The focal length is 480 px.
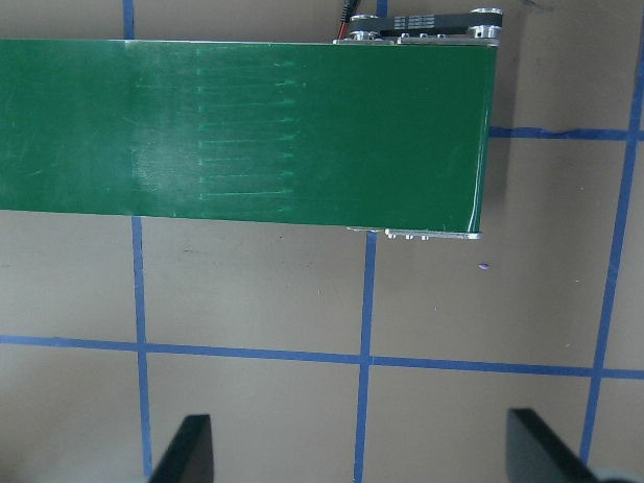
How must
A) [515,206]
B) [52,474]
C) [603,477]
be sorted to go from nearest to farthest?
1. [515,206]
2. [603,477]
3. [52,474]

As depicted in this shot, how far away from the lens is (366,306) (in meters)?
0.51

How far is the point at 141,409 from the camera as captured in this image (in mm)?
554

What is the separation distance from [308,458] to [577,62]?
496 millimetres

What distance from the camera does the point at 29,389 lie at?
560 mm

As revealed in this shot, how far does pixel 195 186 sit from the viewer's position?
0.42 meters

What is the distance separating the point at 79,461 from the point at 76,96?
42.8cm

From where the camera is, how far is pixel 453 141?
0.40 metres

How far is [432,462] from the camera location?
1.776ft

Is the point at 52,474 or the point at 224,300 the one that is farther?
the point at 52,474

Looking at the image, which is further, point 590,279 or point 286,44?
point 590,279

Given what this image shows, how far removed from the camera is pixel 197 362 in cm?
53.7

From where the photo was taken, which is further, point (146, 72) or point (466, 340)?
point (466, 340)

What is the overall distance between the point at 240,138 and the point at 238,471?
1.272 feet

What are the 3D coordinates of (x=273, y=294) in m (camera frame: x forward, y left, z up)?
(0.514, 0.051, -0.057)

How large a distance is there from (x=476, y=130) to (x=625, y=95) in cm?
17.0

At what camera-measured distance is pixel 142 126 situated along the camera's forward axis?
414 millimetres

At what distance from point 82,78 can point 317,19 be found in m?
0.22

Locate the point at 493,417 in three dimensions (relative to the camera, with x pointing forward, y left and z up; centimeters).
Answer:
(52.5, -18.6, -19.2)

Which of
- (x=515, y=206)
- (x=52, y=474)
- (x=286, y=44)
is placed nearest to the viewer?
(x=286, y=44)

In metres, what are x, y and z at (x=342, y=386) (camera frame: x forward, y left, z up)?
(0.530, -0.023, -0.159)

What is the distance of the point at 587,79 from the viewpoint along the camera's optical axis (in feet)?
1.47

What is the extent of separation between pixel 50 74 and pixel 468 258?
0.42m
